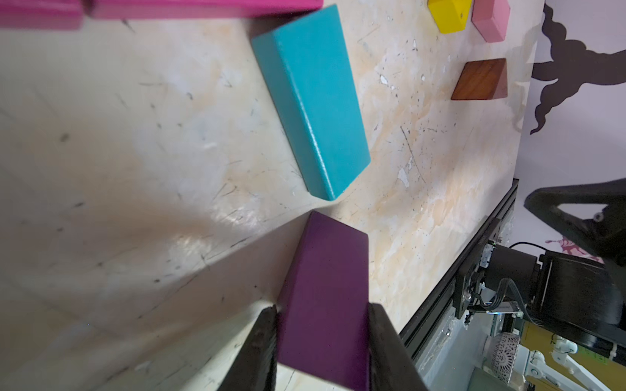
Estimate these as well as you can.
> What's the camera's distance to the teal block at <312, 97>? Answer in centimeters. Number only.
8.3
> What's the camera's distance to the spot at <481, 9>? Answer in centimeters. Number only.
20.2
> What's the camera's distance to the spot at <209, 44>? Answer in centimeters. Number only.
7.1
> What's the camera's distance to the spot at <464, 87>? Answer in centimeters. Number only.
20.7
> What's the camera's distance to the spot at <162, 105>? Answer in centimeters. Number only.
6.7
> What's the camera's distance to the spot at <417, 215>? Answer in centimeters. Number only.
20.7
